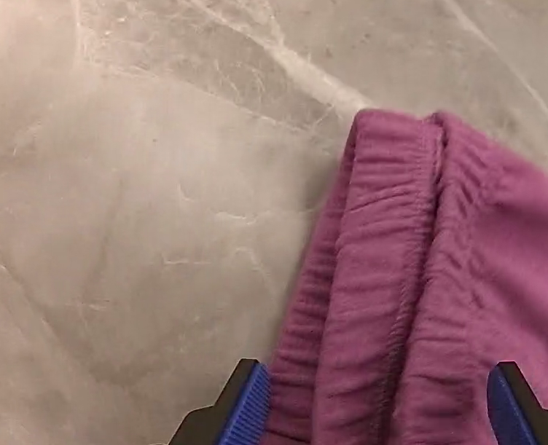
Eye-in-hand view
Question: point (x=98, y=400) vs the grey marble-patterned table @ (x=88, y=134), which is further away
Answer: the grey marble-patterned table @ (x=88, y=134)

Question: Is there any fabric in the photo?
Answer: Yes, there is.

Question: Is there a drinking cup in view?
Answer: No, there is no drinking cup in view.

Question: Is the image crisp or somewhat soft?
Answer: Somewhat soft

